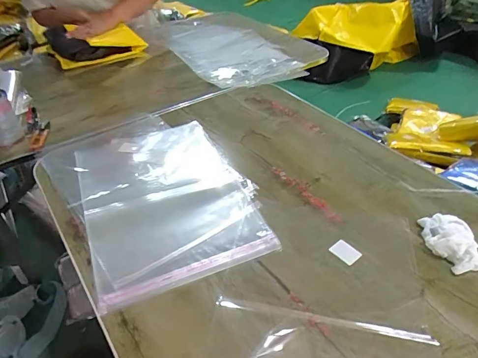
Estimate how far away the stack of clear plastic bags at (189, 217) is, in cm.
63.1
